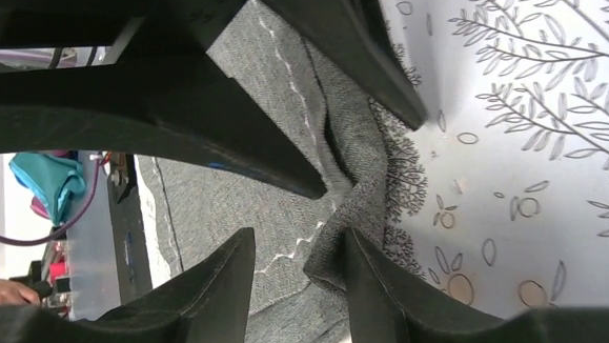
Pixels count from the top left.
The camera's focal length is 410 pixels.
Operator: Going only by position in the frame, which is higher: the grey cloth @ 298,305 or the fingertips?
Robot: the fingertips
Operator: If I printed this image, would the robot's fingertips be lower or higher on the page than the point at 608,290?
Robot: higher
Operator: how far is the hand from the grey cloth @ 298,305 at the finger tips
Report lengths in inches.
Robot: roughly 2.4 in
